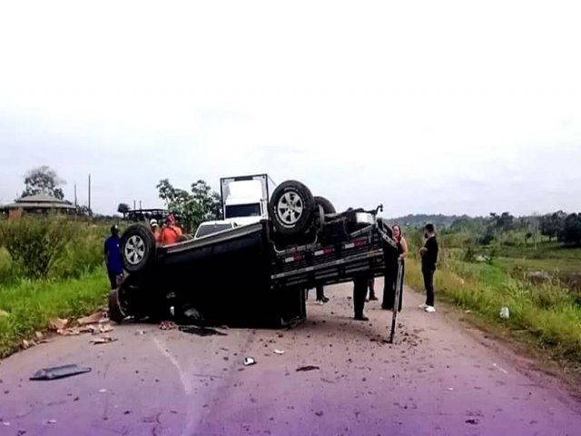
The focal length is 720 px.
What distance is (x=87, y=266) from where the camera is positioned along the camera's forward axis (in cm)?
2066

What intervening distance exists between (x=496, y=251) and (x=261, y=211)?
48.7ft

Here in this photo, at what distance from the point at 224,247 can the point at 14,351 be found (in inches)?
142

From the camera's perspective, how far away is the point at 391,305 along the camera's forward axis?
565 inches

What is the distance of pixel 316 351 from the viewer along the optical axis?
950 cm

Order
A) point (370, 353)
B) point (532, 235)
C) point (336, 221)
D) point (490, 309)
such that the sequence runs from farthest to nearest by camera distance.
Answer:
point (532, 235), point (490, 309), point (336, 221), point (370, 353)

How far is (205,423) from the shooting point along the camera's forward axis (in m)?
5.83

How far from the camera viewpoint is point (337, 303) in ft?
51.1

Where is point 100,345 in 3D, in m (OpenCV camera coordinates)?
(-2.58, 1.73, 9.77)

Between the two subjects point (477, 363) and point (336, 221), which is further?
point (336, 221)

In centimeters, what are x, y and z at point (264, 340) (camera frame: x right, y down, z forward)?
(-37, 176, 1041)

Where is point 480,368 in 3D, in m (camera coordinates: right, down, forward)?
(2.26, 1.79, 8.57)

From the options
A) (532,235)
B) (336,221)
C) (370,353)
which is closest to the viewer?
(370,353)

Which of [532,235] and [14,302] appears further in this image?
[532,235]

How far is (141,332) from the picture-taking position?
432 inches

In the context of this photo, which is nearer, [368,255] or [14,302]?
[368,255]

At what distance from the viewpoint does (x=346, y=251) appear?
11.0m

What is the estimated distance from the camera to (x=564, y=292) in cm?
1474

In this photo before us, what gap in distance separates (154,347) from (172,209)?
26646 millimetres

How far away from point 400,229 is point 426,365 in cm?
584

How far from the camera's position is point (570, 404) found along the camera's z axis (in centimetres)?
689

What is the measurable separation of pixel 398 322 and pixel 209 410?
6818mm

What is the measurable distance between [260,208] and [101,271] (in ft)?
26.8
